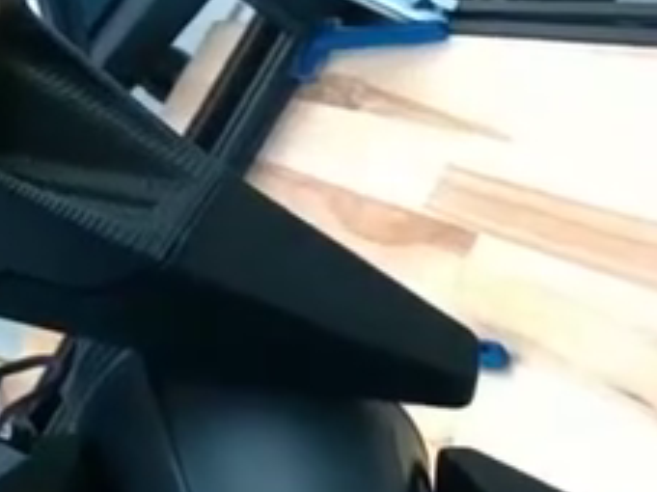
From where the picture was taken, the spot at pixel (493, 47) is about 19.2 inches away.
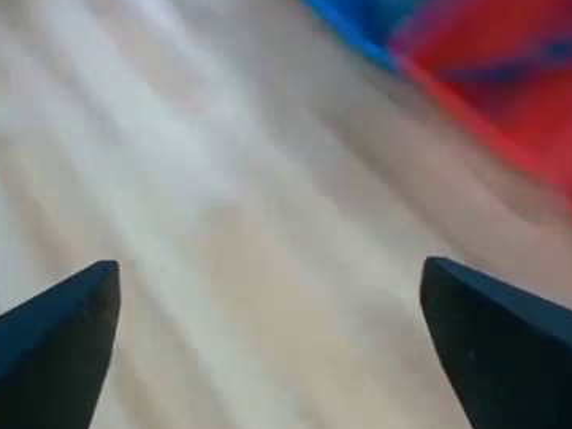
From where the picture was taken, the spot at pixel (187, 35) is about 16.5 inches away.
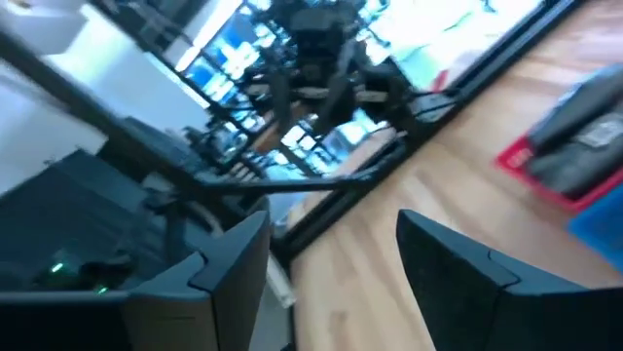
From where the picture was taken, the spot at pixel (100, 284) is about 22.7 inches away.
